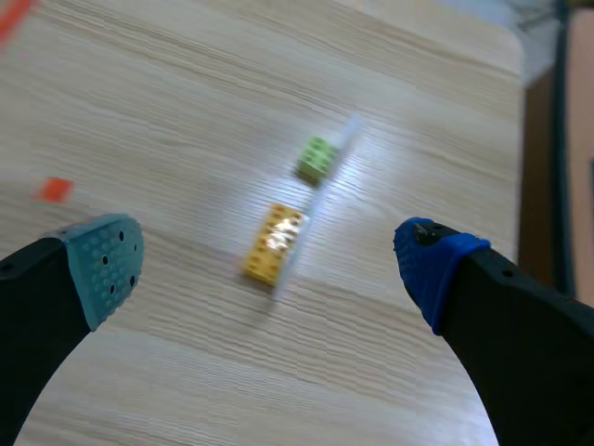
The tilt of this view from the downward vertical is 22°.
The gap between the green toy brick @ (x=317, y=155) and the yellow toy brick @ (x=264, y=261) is 4.0 centimetres.
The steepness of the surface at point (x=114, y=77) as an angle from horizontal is 0°.
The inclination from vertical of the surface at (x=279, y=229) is 86°.
